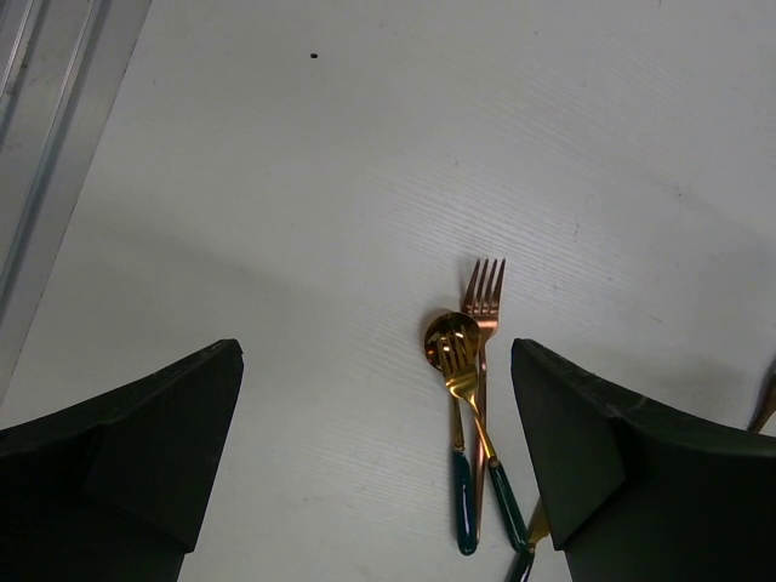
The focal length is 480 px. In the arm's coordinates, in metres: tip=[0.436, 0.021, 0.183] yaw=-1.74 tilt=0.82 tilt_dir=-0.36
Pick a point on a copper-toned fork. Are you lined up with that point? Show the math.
Copper-toned fork: pixel (485, 285)
Where the gripper would land if lowered straight down: (335, 300)
Gap right in the picture ≈ 0.103 m
Gap up in the picture ≈ 0.007 m
Picture right, in the arm's axes = (cos(yaw), sin(yaw)) = (cos(-1.74), sin(-1.74)) = (-0.168, -0.986)
Picture up, in the arm's axes = (-sin(yaw), cos(yaw)) = (0.986, -0.168)
Move = gap right × picture right + gap up × picture up = 0.103 × (-0.168, -0.986) + 0.007 × (0.986, -0.168) = (-0.010, -0.103) m
Goal = tip + move = (0.436, 0.021) + (-0.010, -0.103) = (0.426, -0.082) m
Distance to move = √((-0.010)² + (-0.103)²) = 0.103 m
Lined up (within 0.02 m)? 0.103 ≥ 0.02, so no
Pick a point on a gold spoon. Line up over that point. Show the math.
Gold spoon: pixel (448, 338)
Where the gripper would land if lowered straight down: (335, 300)
Gap right in the picture ≈ 0.071 m
Gap up in the picture ≈ -0.026 m
Picture right, in the arm's axes = (cos(yaw), sin(yaw)) = (cos(-1.74), sin(-1.74)) = (-0.168, -0.986)
Picture up, in the arm's axes = (-sin(yaw), cos(yaw)) = (0.986, -0.168)
Move = gap right × picture right + gap up × picture up = 0.071 × (-0.168, -0.986) + (-0.026) × (0.986, -0.168) = (-0.038, -0.066) m
Goal = tip + move = (0.436, 0.021) + (-0.038, -0.066) = (0.398, -0.045) m
Distance to move = √((-0.038)² + (-0.066)²) = 0.076 m
Lined up already (within 0.02 m)? 0.076 ≥ 0.02, so no
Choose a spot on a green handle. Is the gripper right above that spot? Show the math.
Green handle: pixel (506, 500)
Where the gripper would land if lowered straight down: (335, 300)
Gap right in the picture ≈ 0.121 m
Gap up in the picture ≈ -0.152 m
Picture right, in the arm's axes = (cos(yaw), sin(yaw)) = (cos(-1.74), sin(-1.74)) = (-0.168, -0.986)
Picture up, in the arm's axes = (-sin(yaw), cos(yaw)) = (0.986, -0.168)
Move = gap right × picture right + gap up × picture up = 0.121 × (-0.168, -0.986) + (-0.152) × (0.986, -0.168) = (-0.170, -0.094) m
Goal = tip + move = (0.436, 0.021) + (-0.170, -0.094) = (0.266, -0.073) m
Distance to move = √((-0.170)² + (-0.094)²) = 0.194 m
Lined up (within 0.02 m)? 0.194 ≥ 0.02, so no
